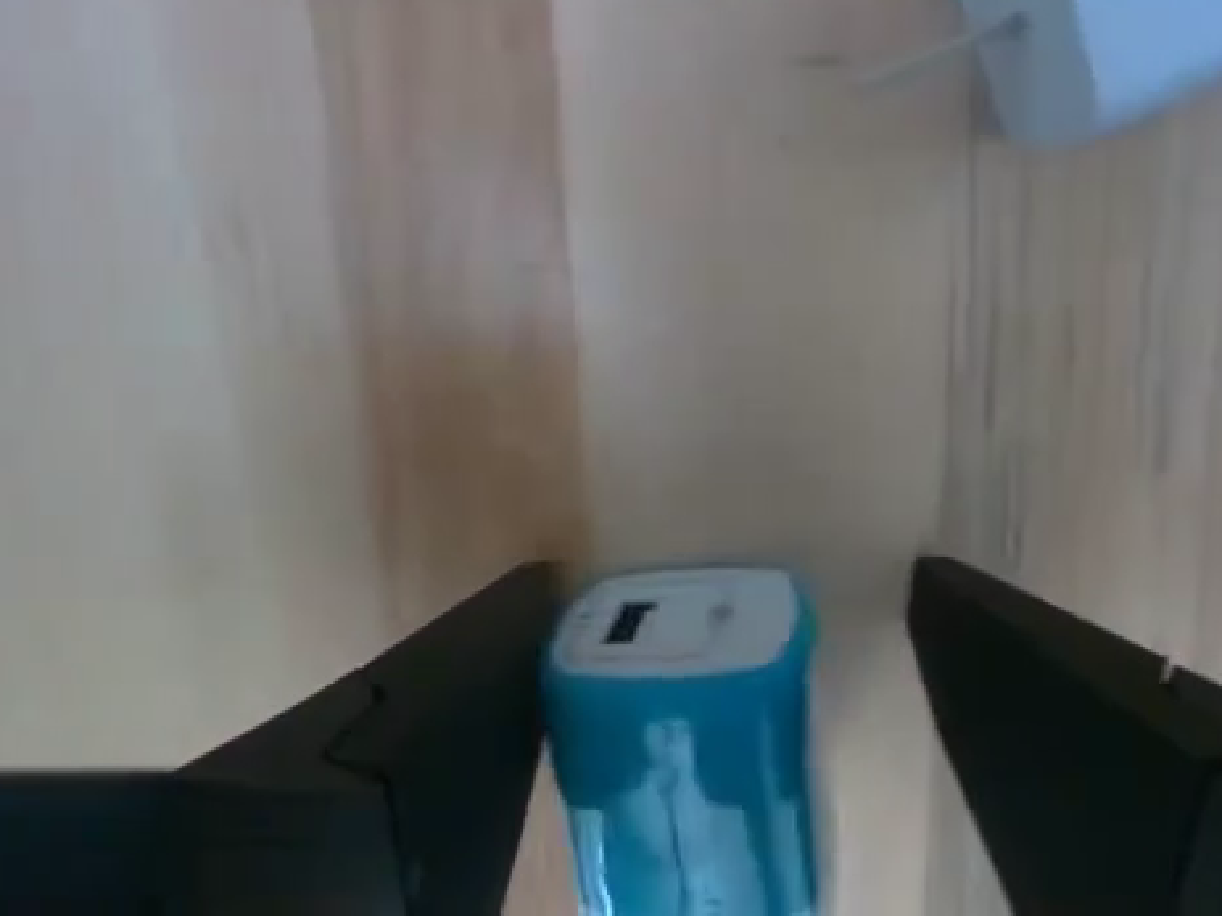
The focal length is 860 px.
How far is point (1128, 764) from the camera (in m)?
0.065
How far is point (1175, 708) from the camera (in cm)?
6.6
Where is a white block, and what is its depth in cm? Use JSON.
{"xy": [1165, 32], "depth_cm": 6.9}
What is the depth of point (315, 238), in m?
0.099
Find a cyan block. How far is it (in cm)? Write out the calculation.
Position in the image: (682, 735)
Edges: (548, 742), (809, 739)
Size in pixels = √((809 - 548)² + (742 - 739)²) = 261 px
Physical size ≈ 2.6 cm
Distance from the camera = focal length × physical size / size in pixels = 860 × 2.6 / 261 = 8.6 cm
